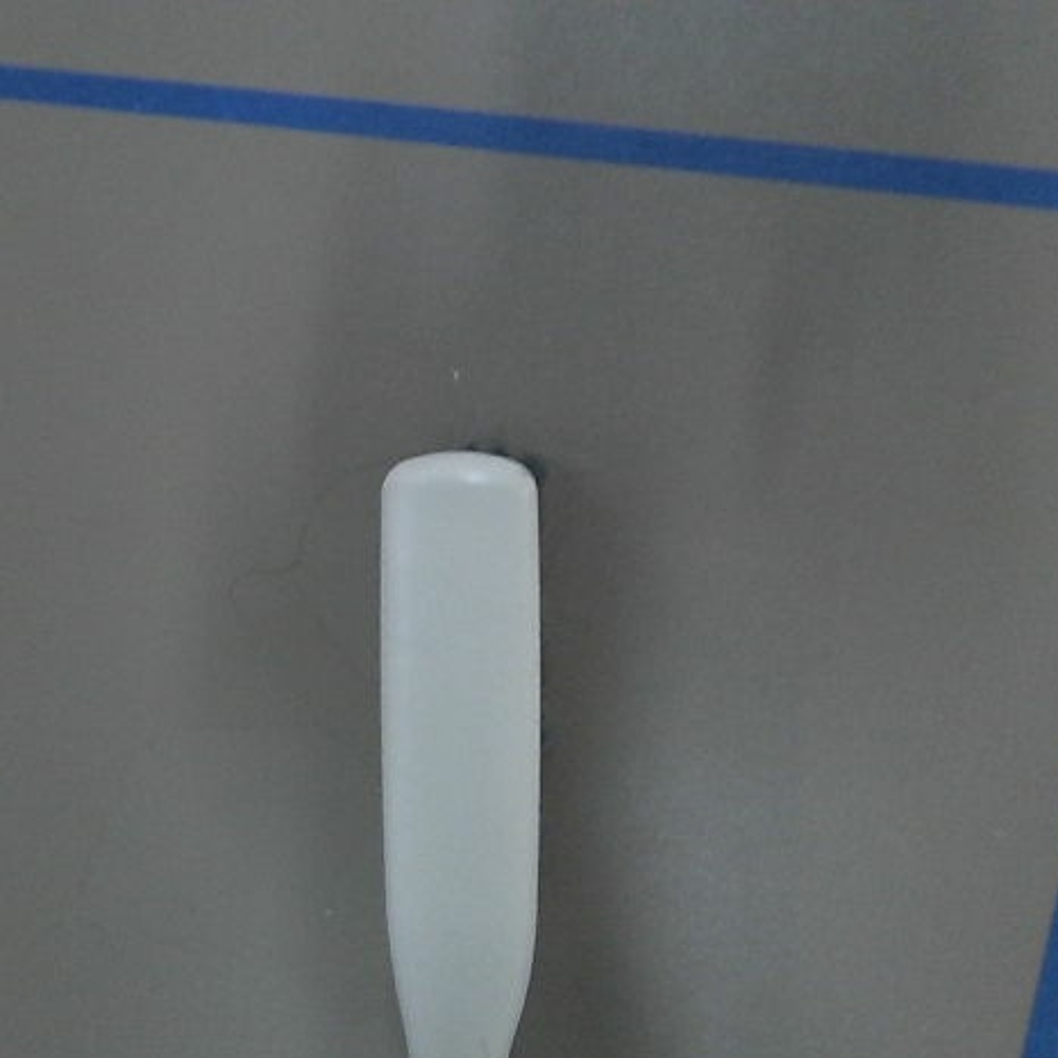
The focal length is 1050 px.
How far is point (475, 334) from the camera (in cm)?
29.2
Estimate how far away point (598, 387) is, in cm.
28.9
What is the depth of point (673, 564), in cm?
29.1
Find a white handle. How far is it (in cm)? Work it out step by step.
Location: (459, 511)
Endpoints: (384, 770), (536, 770)
Span in the image = 536 − 384 = 152 px
Real span ≈ 3.7 cm
Depth = focal length × real span / span in the image = 1050 × 3.7 / 152 = 25.6 cm
